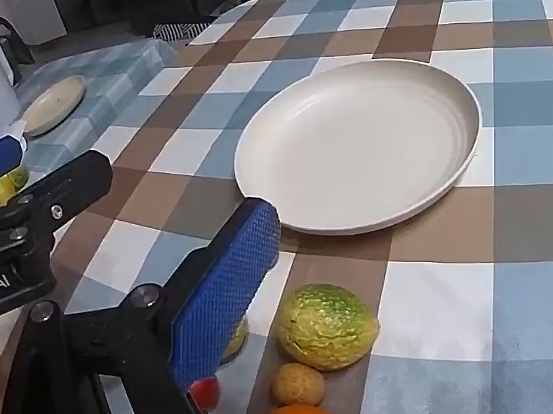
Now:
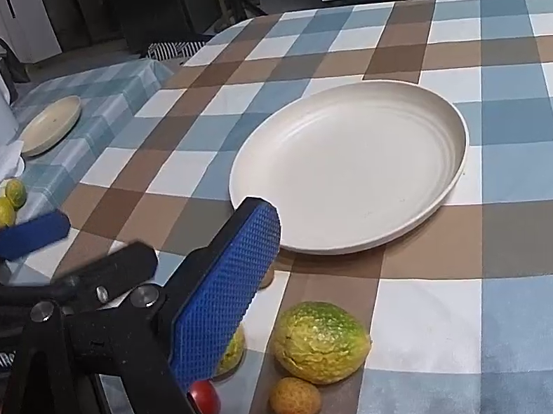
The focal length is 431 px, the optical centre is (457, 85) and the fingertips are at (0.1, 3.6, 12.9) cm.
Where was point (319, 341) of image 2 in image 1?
[325, 325]
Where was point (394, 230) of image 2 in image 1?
[404, 211]
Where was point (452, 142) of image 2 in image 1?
[464, 123]
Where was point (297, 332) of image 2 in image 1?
[303, 315]
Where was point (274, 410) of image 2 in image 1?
[276, 396]
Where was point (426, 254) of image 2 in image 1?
[436, 237]
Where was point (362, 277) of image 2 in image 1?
[370, 259]
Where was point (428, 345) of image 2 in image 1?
[435, 332]
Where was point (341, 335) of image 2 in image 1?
[348, 319]
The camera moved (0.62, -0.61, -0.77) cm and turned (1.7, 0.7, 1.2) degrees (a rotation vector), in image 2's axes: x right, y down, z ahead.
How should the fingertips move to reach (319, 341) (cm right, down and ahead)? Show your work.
Match in image 1: (325, 325)
Lens distortion: too large to triangulate
Depth by eye: about 19.7 cm
Right of the camera: about -7.6 cm
Down from the camera: about 14.0 cm
From the fingertips = (right, down, depth) - fingertips = (-7.6, 14.0, 19.7) - (0.1, 3.6, 12.9) = (-7.7, 10.4, 6.8) cm
Would the fingertips close on that exact spot? no
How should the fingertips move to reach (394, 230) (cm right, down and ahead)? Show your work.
Match in image 1: (404, 211)
Lens distortion: small
With the camera's turn undone = (404, 211) rotated by (-1.7, -0.7, -1.2) degrees = (401, 226)
Parallax in x = 401 - 394 = 7 px, too small to triangulate
Depth by eye: about 27.3 cm
Right of the camera: about -4.2 cm
Down from the camera: about 9.6 cm
From the fingertips = (right, down, depth) - fingertips = (-4.2, 9.6, 27.3) - (0.1, 3.6, 12.9) = (-4.3, 6.0, 14.4) cm
Would the fingertips close on that exact spot? no
